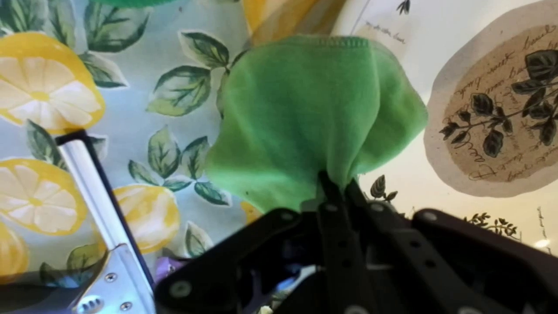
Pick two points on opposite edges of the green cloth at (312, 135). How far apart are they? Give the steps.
Real span ≈ 7.8 cm
Edge pixels: (260, 46), (343, 187)
Span in the image = √((343 - 260)² + (187 - 46)²) = 164 px
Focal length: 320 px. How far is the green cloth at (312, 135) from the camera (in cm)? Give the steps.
Distance = focal length · real span / span in the image = 320 · 7.8 / 164 = 15.2 cm
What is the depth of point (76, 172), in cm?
23.7
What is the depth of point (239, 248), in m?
0.102
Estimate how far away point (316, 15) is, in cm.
20.7
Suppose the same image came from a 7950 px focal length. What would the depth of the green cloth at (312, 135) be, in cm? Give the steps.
Distance = focal length · real span / span in the image = 7950 · 7.8 / 164 = 378.1 cm
